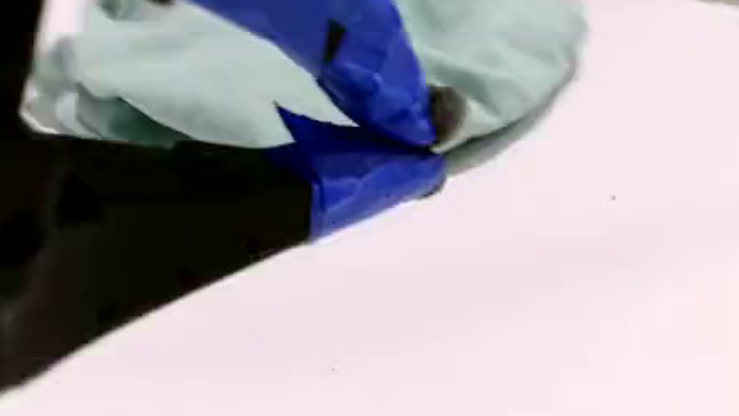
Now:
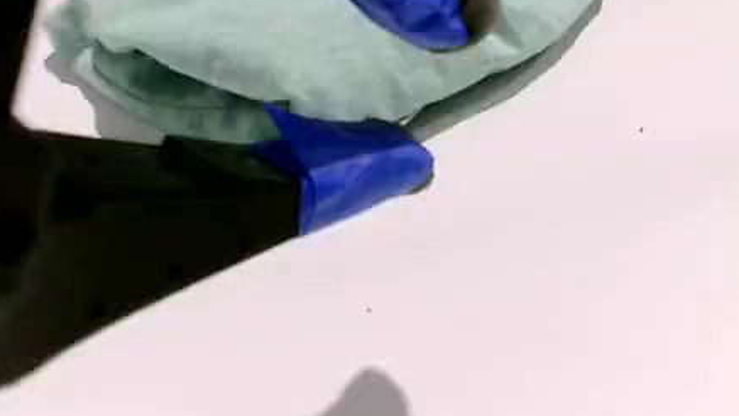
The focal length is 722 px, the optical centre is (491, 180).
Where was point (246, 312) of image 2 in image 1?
[210, 378]
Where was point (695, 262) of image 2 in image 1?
[655, 336]
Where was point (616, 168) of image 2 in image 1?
[582, 237]
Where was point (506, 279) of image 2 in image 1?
[471, 349]
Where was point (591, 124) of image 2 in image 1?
[559, 191]
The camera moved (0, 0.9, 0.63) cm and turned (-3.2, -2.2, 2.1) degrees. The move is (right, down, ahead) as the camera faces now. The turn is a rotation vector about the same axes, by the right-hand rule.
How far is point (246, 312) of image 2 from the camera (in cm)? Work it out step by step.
Same point in image 1: (210, 378)
Lens distortion: too large to triangulate
Depth by eye: about 15.8 cm
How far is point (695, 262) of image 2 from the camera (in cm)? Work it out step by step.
Same point in image 1: (655, 336)
Lens distortion: too large to triangulate
Depth by eye: about 17.4 cm
